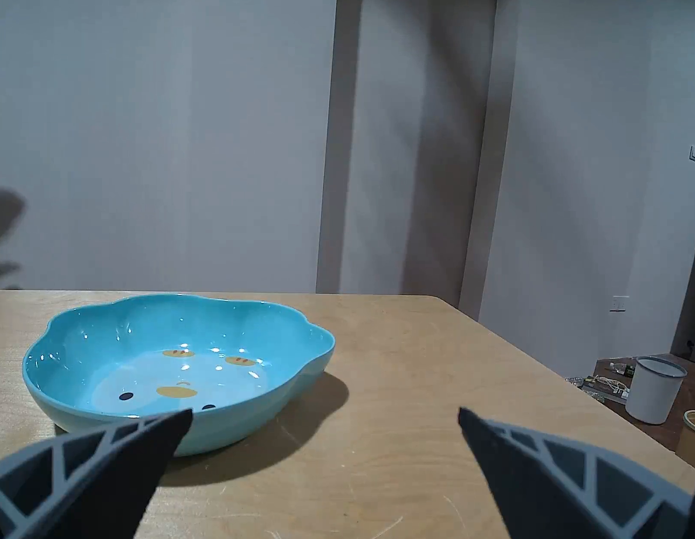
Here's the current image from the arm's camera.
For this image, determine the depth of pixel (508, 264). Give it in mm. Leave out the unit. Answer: 1946
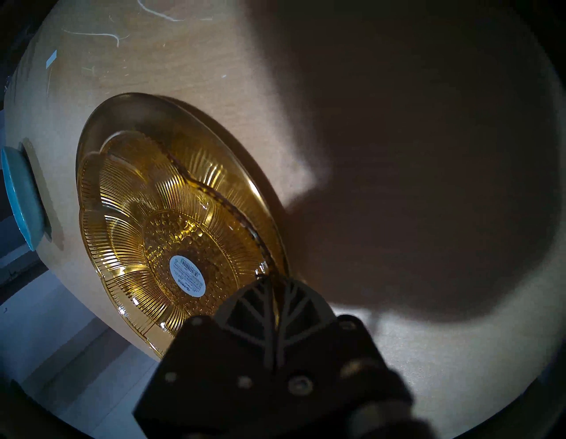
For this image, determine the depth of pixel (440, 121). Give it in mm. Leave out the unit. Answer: 77
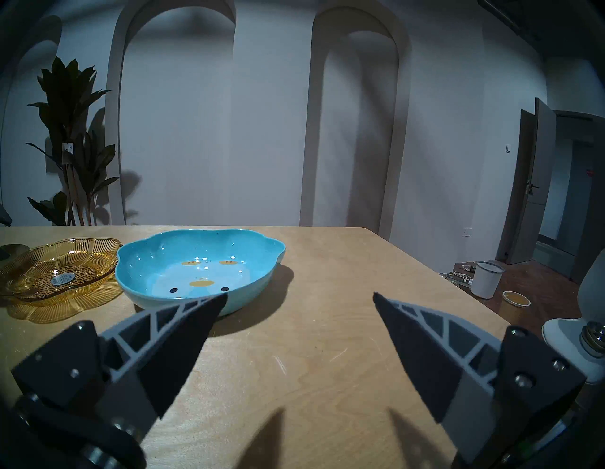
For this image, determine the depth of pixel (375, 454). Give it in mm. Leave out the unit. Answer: 129
